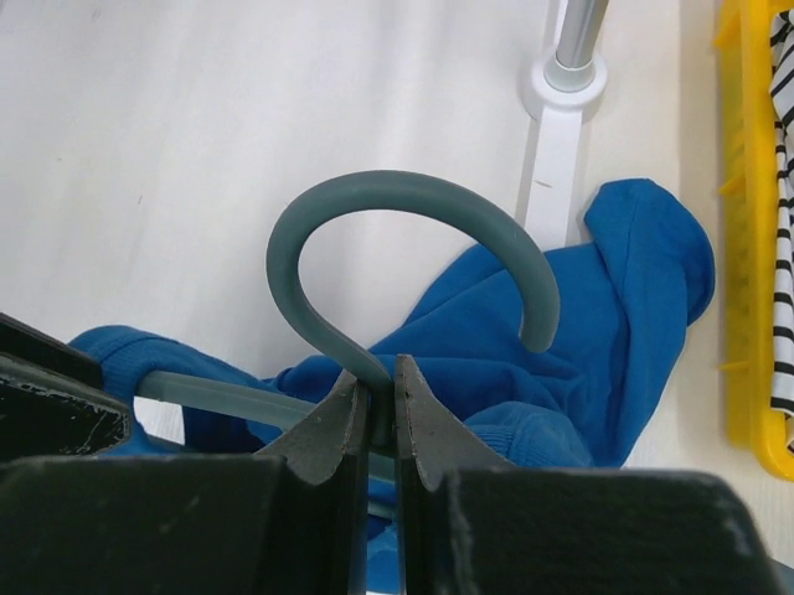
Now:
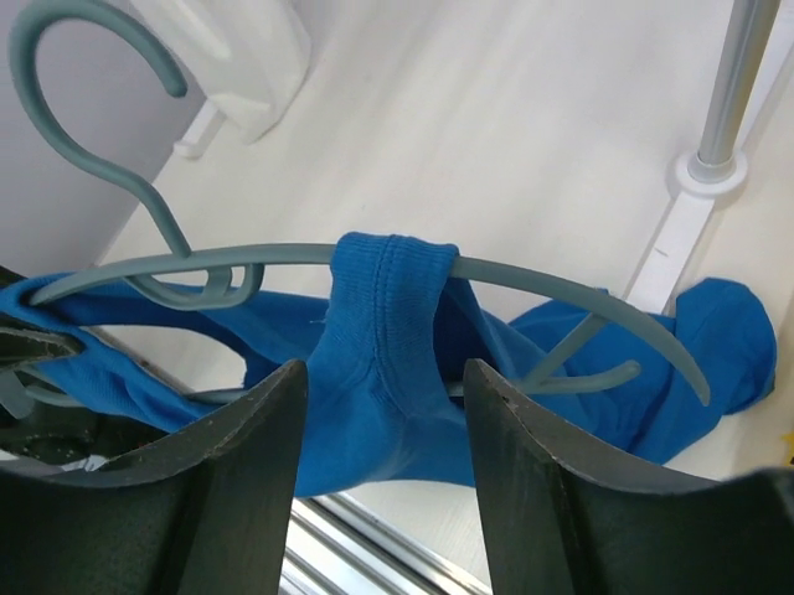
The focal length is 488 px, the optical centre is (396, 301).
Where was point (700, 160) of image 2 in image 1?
[560, 64]
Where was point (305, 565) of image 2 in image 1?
out of view
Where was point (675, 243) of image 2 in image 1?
[555, 169]
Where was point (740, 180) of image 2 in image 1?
[602, 83]
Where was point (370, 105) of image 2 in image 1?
[111, 55]
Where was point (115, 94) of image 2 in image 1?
out of view
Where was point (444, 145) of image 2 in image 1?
[236, 96]
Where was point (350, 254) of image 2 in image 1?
moved
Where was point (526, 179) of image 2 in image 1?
[357, 122]
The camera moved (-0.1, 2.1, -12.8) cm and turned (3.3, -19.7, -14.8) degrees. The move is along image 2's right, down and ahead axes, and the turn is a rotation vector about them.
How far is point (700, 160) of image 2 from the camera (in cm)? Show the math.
Match in image 1: (560, 64)
Lens distortion: small
Corrected for the turn = (560, 64) rotated by (-3.3, 19.7, 14.8) degrees = (841, 132)
Parallax in x = 841 - 700 = 141 px
Pixels from centre = 841 - 396 = 445 px
Depth = (focal length * move right - pixels from centre * move ahead) / parallax = (488 * (-0.1) - 445 * (-12.8)) / 141 = (-48.8 - (-5696)) / 141 = 5647.2 / 141 = 40.1 cm
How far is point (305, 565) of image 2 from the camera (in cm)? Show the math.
Match in image 1: out of view, so can't triangulate
Estimated depth: about 43.9 cm
